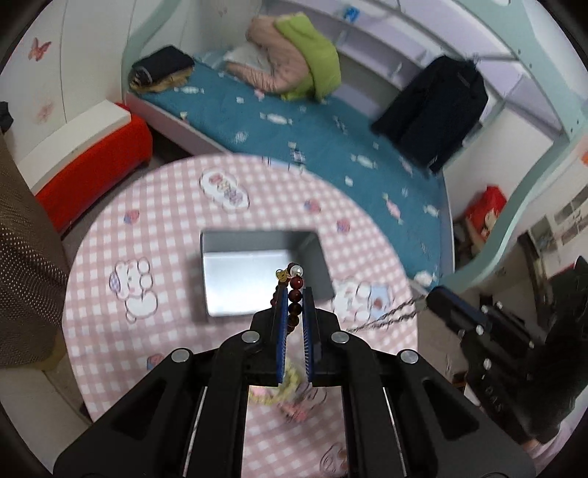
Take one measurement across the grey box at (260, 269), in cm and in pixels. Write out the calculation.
True size ~ 15.5 cm
Opposite edges: (203, 275), (325, 263)
Size in pixels = sqrt((325 - 203)**2 + (275 - 263)**2) = 123 px
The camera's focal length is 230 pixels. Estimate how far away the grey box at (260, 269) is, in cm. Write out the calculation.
Depth = focal length * true size / size in pixels = 230 * 15.5 / 123 = 29.0 cm
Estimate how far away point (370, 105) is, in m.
1.44
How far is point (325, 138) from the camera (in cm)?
108.1
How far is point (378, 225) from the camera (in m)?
0.87
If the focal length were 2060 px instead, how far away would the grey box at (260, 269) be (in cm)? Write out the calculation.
Depth = focal length * true size / size in pixels = 2060 * 15.5 / 123 = 259.6 cm
